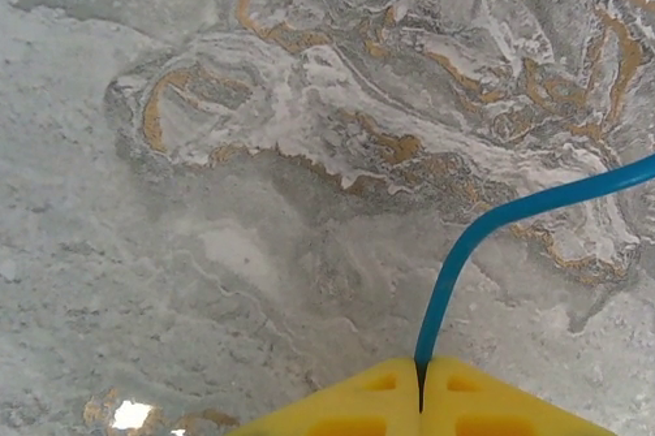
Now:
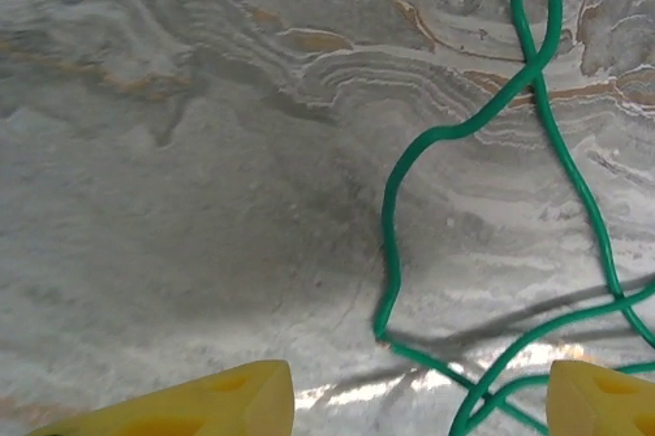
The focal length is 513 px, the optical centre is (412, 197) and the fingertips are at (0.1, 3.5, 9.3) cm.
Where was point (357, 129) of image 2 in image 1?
out of view
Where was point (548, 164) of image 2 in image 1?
out of view
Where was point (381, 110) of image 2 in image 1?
out of view
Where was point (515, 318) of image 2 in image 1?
out of view
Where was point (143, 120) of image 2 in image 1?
[566, 300]
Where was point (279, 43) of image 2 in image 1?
out of view
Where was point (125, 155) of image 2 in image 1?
[536, 331]
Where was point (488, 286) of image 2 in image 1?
out of view
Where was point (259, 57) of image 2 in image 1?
out of view
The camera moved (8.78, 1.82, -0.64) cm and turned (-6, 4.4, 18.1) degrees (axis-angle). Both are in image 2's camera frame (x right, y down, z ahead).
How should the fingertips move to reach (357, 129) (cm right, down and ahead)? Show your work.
Match in image 1: out of view, so can't triangulate
Depth by eye ≈ 12.7 cm
Right of the camera = (x - centre x) · depth / focal length = (357 - 412) · 12.7 / 513 = -1.4 cm
Down from the camera = (y - centre y) · depth / focal length = (129 - 197) · 12.7 / 513 = -1.7 cm
From the fingertips = (right, down, depth) - fingertips = (-1.4, -1.7, 12.7) - (0.1, 3.5, 9.3) = (-1.5, -5.2, 3.4) cm
If I closed now, would that point be between the fingertips? no
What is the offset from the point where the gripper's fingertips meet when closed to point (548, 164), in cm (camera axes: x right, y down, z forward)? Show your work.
Match in image 1: out of view, so can't triangulate
Depth by eye ≈ 14.1 cm
Right of the camera = (x - centre x) · depth / focal length = (548 - 412) · 14.1 / 513 = 3.7 cm
Down from the camera = (y - centre y) · depth / focal length = (164 - 197) · 14.1 / 513 = -0.9 cm
From the fingertips = (right, down, depth) - fingertips = (3.7, -0.9, 14.1) - (0.1, 3.5, 9.3) = (3.6, -4.4, 4.8) cm
If I closed now, would that point be between the fingertips? no
